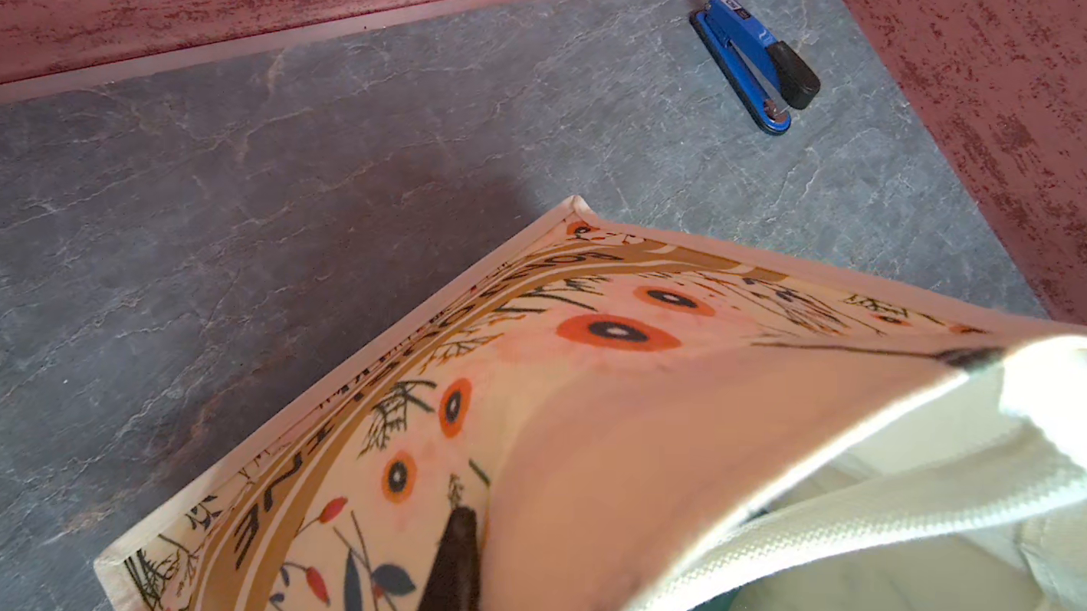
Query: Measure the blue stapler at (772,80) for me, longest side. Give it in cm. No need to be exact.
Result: 14 cm.
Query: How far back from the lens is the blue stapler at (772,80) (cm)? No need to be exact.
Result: 53 cm.
